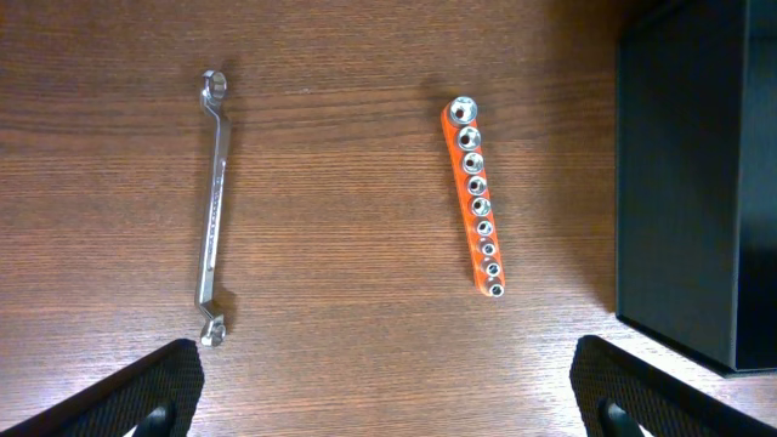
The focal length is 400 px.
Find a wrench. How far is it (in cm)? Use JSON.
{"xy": [214, 89], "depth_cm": 22.7}
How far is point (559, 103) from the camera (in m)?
0.247
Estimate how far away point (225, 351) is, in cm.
25.0
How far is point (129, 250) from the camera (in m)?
0.242
